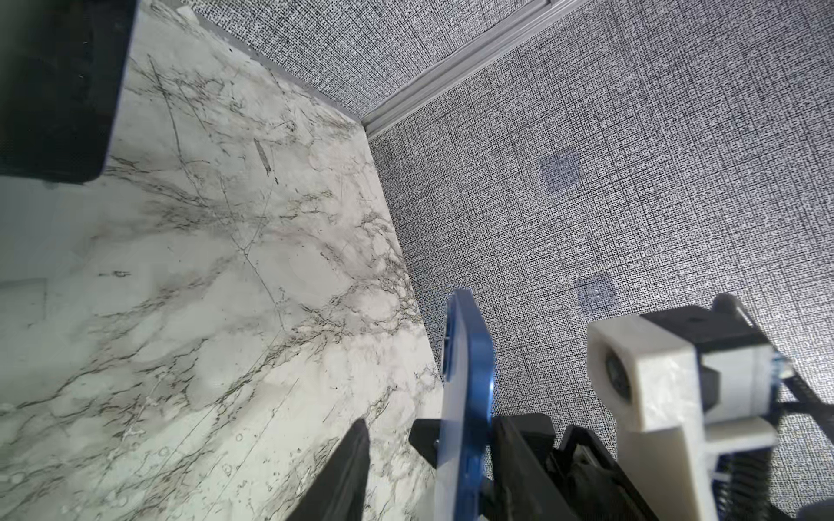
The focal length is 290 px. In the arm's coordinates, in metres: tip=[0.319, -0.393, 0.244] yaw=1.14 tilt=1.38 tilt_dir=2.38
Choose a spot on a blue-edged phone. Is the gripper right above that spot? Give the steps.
Blue-edged phone: pixel (467, 342)
Going straight down, the gripper lands at: (101, 492)
Gap right in the picture ≈ -0.017 m (measured in the arm's xy plane; from this camera angle, the point appears right of the landing spot)
Gap up in the picture ≈ 0.016 m
Picture right, in the arm's axes = (cos(yaw), sin(yaw)) = (cos(1.14), sin(1.14)) = (0.418, 0.909)
Picture up, in the arm's axes = (-sin(yaw), cos(yaw)) = (-0.909, 0.418)
Move = gap right × picture right + gap up × picture up = -0.017 × (0.418, 0.909) + 0.016 × (-0.909, 0.418) = (-0.022, -0.009) m
Goal = tip + move = (0.319, -0.393) + (-0.022, -0.009) = (0.297, -0.402) m
Distance to move = √((-0.022)² + (-0.009)²) = 0.024 m
Lined up (within 0.02 m)? 0.024 ≥ 0.02, so no
